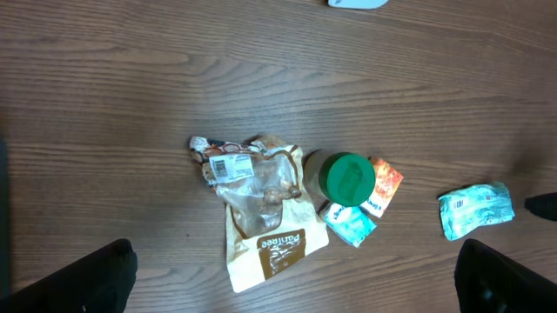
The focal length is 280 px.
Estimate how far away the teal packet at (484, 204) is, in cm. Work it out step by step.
True span ≈ 12.9 cm
Edges: (440, 219), (510, 196)
Apparent span = √((510 − 440)² + (219 − 196)²) = 74 px
Depth = focal length × true span ÷ apparent span = 280 × 12.9 ÷ 74 = 48.8 cm
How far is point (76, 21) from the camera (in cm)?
32.9
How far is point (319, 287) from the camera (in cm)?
44.0
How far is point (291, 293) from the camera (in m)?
0.429
